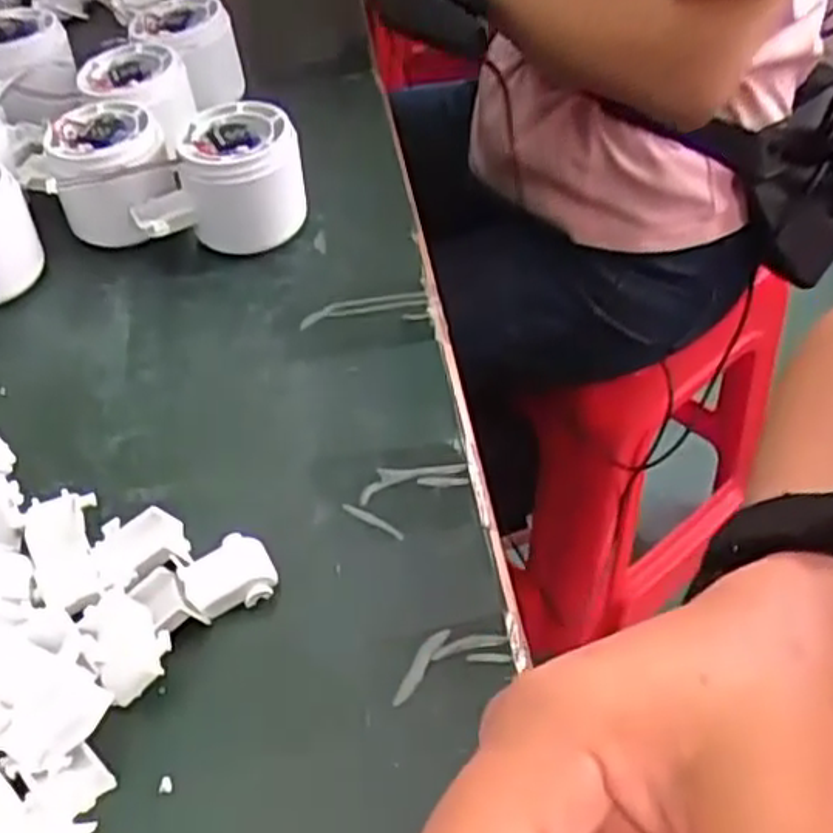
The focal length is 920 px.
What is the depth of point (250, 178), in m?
0.426
